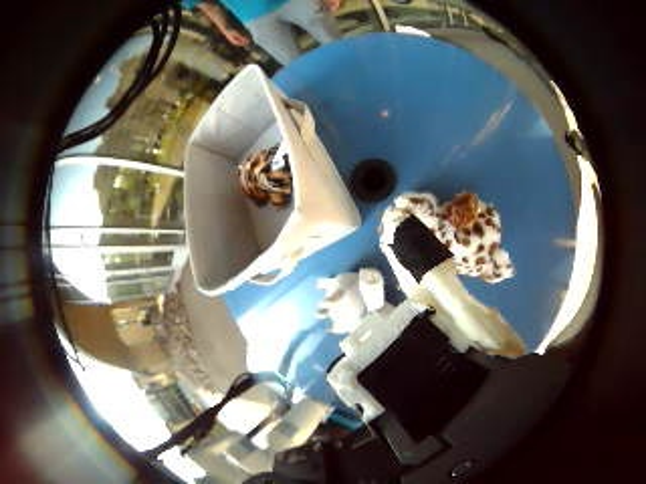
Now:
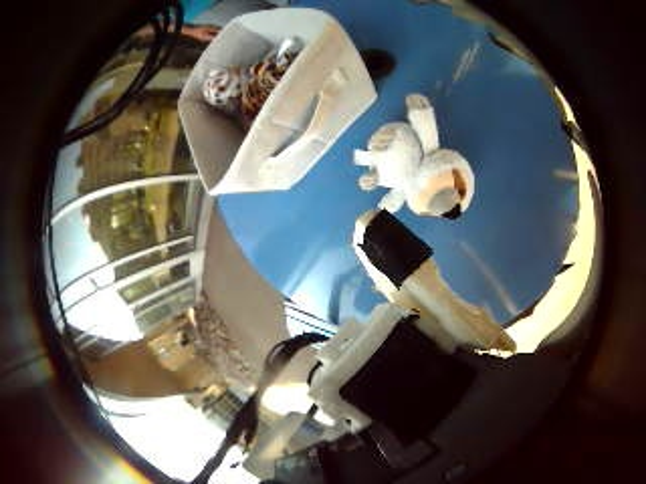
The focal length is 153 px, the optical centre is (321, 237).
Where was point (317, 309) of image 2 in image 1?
[273, 361]
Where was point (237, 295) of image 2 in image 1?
[210, 301]
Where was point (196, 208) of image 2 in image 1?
hidden
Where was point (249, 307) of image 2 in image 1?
[218, 316]
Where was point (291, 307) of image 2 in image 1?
[254, 347]
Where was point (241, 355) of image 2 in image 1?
[198, 357]
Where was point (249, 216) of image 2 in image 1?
hidden
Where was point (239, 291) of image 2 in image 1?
[213, 298]
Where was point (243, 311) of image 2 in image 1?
[211, 317]
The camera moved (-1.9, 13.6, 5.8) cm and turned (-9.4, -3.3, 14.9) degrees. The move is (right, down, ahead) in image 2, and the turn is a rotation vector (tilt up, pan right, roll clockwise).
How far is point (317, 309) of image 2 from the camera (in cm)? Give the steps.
Same point in image 1: (273, 361)
Lens distortion: too large to triangulate
Depth by eye ≈ 34.6 cm
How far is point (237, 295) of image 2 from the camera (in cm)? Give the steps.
Same point in image 1: (210, 301)
Lens distortion: too large to triangulate
Depth by eye ≈ 215.0 cm
